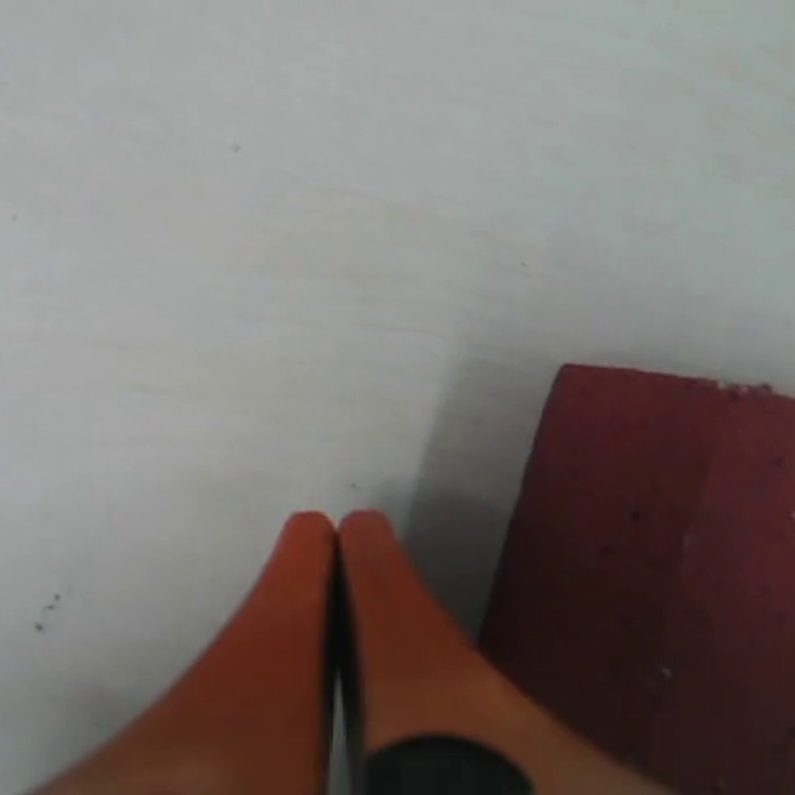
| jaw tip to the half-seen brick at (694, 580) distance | 4.8 cm. |
